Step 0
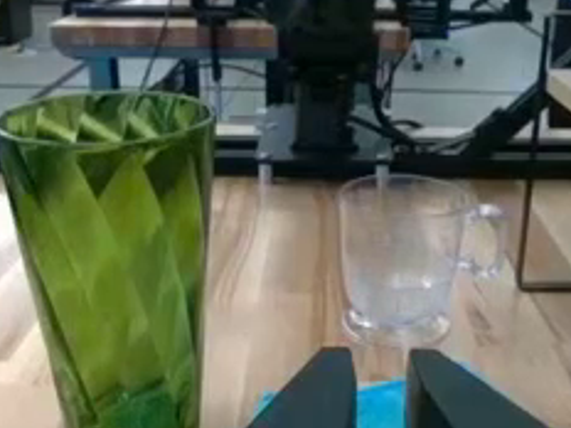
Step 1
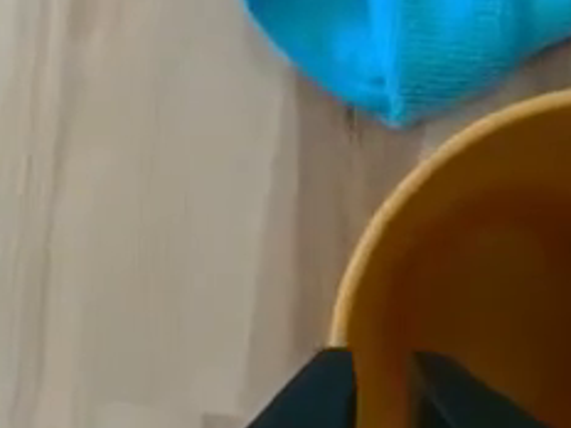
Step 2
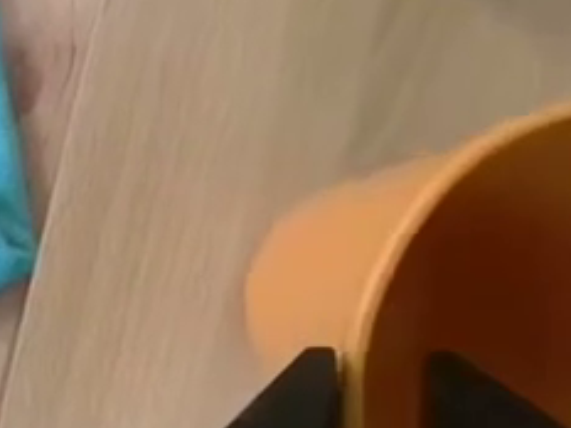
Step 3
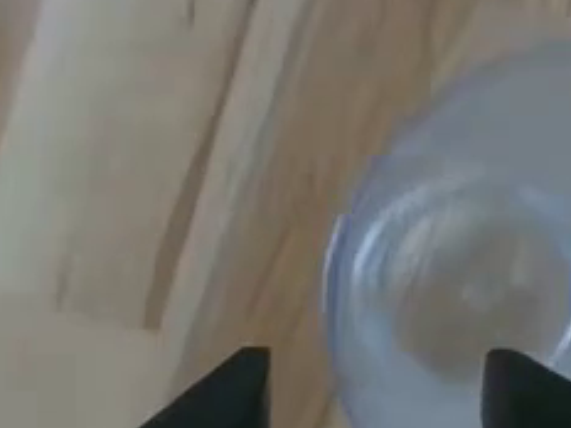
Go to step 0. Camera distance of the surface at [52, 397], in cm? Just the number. 42.0
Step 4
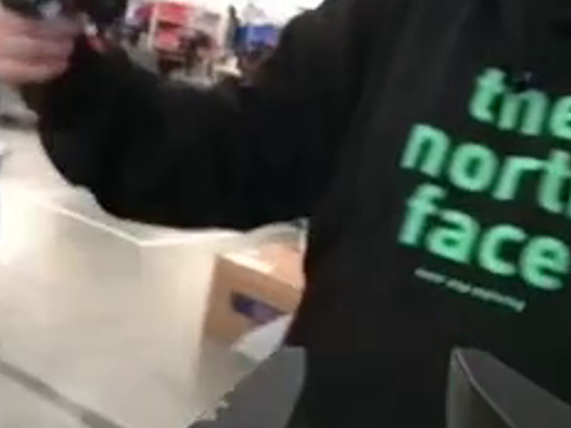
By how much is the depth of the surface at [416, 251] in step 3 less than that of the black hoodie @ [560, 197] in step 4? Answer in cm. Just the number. 42.3
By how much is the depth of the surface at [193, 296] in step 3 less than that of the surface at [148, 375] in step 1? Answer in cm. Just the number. 7.1
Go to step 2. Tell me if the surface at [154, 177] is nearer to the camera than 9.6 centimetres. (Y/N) N
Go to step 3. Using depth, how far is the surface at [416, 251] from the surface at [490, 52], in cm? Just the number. 4.9
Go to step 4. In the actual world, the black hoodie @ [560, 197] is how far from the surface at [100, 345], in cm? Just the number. 272.6
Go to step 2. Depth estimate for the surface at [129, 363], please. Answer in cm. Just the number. 21.6
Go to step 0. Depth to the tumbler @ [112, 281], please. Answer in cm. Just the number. 32.9
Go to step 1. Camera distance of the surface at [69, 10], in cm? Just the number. 25.7
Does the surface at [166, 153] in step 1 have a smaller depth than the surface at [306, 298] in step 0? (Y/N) Y
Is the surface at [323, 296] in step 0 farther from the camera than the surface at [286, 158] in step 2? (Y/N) Y
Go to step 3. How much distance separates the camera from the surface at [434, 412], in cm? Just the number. 17.8
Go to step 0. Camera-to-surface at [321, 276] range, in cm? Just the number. 55.3
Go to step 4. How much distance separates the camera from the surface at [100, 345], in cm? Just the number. 311.1
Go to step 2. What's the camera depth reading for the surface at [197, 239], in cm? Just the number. 22.1
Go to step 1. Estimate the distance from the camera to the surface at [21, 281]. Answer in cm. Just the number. 25.6
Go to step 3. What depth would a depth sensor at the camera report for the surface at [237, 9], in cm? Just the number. 18.3
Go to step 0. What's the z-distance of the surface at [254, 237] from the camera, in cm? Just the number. 62.1
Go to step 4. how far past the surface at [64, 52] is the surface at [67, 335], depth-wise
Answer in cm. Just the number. 240.6
